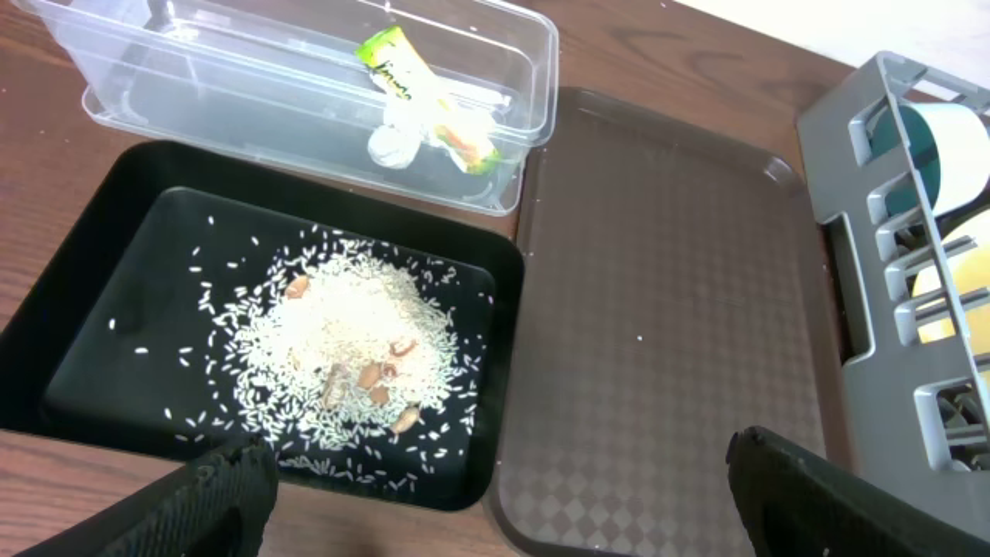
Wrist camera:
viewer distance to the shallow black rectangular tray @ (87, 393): 288 mm
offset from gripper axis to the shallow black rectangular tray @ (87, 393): 238 mm to the left, 114 mm down
